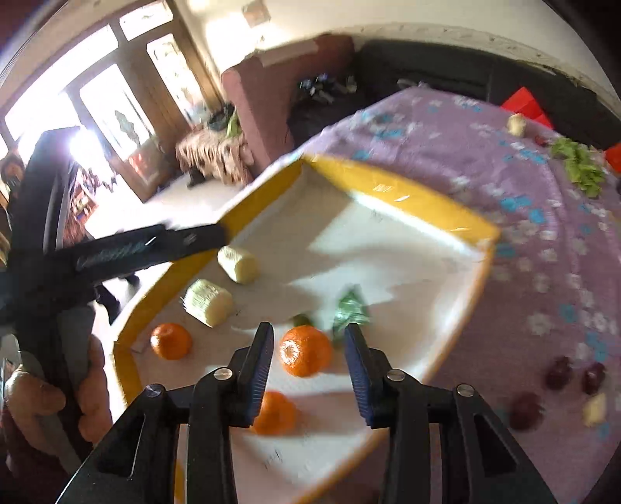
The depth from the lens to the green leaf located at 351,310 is 18.1 centimetres.
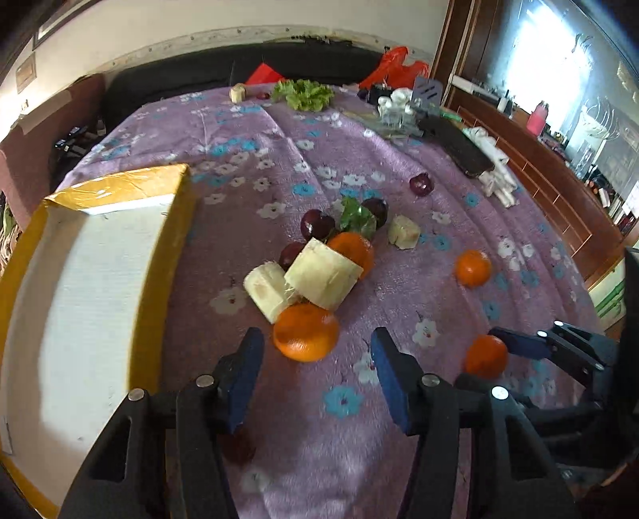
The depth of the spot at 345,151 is 30.4 centimetres.
